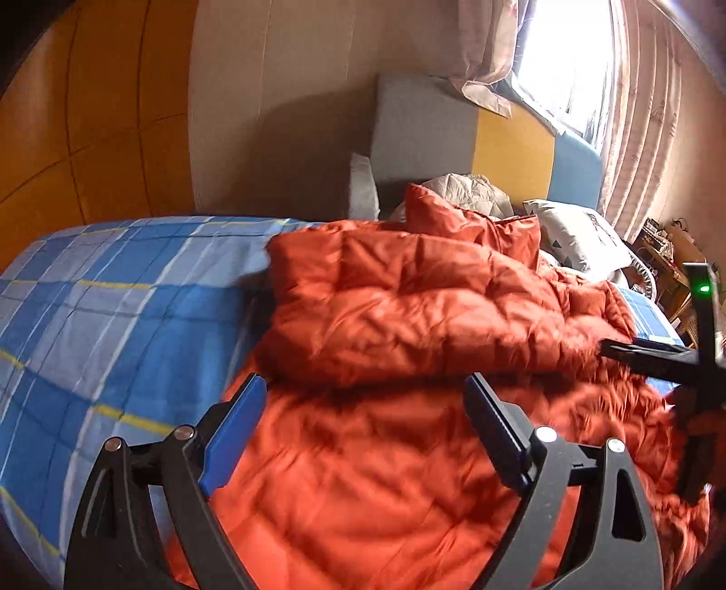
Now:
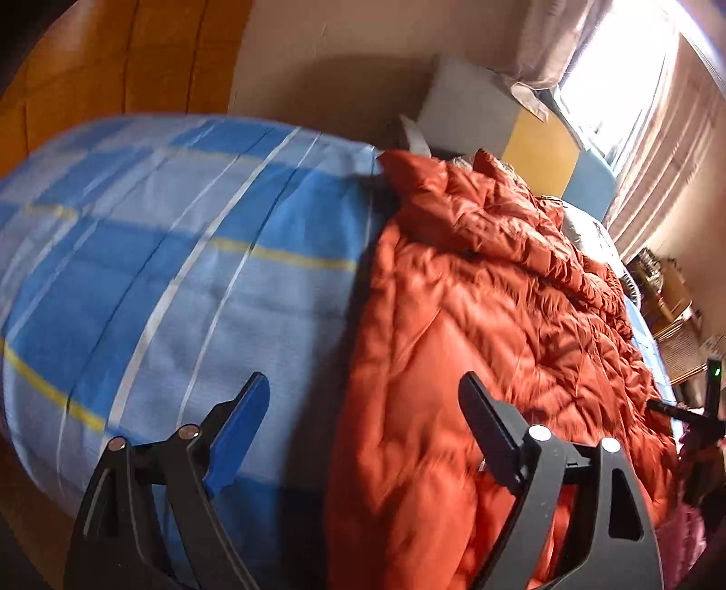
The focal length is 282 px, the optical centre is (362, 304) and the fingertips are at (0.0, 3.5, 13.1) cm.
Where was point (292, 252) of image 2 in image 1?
[150, 419]
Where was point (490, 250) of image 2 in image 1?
[372, 381]
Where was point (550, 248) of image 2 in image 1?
[495, 332]
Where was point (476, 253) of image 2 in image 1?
[352, 390]
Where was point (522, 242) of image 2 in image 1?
[435, 347]
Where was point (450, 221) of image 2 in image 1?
[312, 349]
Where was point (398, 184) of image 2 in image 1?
[273, 289]
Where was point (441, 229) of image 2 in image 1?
[300, 363]
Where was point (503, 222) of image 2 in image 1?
[411, 315]
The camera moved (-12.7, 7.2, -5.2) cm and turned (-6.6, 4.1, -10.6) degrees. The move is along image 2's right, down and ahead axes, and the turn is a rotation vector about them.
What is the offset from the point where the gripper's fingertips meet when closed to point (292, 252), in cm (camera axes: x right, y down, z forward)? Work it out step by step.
Same point in image 1: (150, 419)
Lens distortion: too large to triangulate
Estimated depth ~ 19.9 cm
Right of the camera ~ -5.2 cm
Down from the camera ~ -3.9 cm
From the fingertips = (right, down, depth) - fingertips = (-5.2, -3.9, 19.9) - (0.0, 3.5, 13.1) = (-5.2, -7.4, 6.8) cm
Between the fingers? no
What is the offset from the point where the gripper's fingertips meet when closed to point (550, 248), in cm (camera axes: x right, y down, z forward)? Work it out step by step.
Same point in image 1: (495, 332)
Lens distortion: too large to triangulate
Estimated depth ~ 25.8 cm
Right of the camera ~ 20.9 cm
Down from the camera ~ -6.2 cm
From the fingertips = (right, down, depth) - fingertips = (20.9, -6.2, 25.8) - (0.0, 3.5, 13.1) = (20.9, -9.7, 12.7) cm
Between the fingers? no
